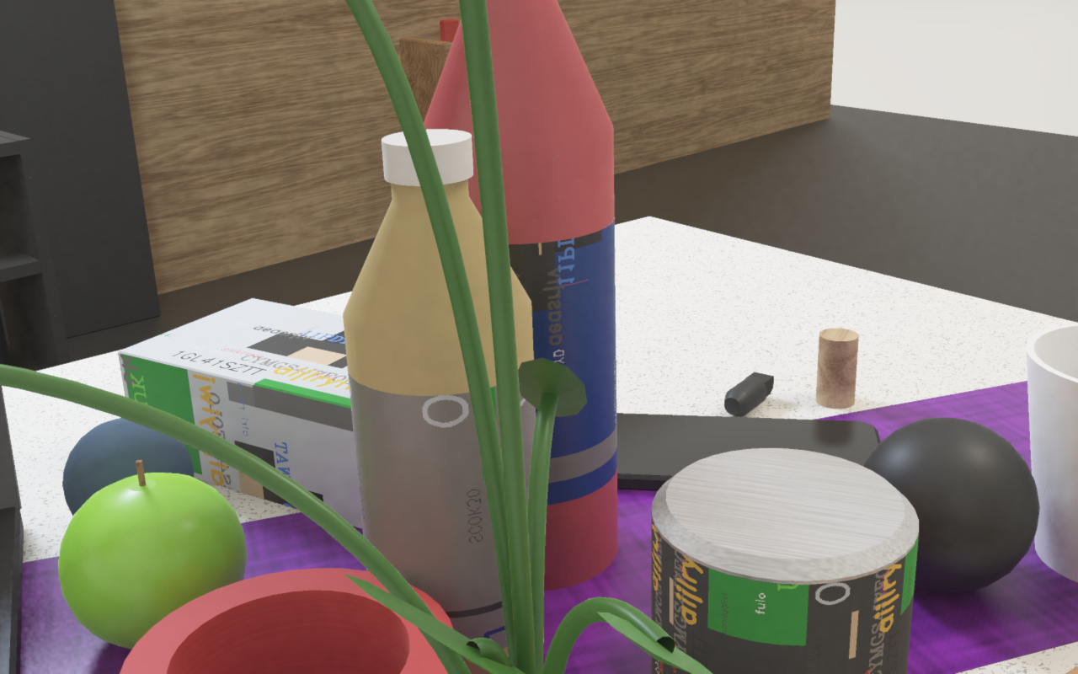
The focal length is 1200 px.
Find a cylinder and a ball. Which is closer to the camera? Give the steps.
Cylinder: pixel (836, 368), depth: about 65.6 cm
Ball: pixel (961, 500), depth: about 45.1 cm
Depths: 45.1 < 65.6
Closer to the camera: ball
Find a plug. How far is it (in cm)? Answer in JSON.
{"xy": [749, 393], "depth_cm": 65.3}
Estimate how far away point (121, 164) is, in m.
2.94
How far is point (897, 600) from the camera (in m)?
0.32
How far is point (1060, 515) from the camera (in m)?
0.49
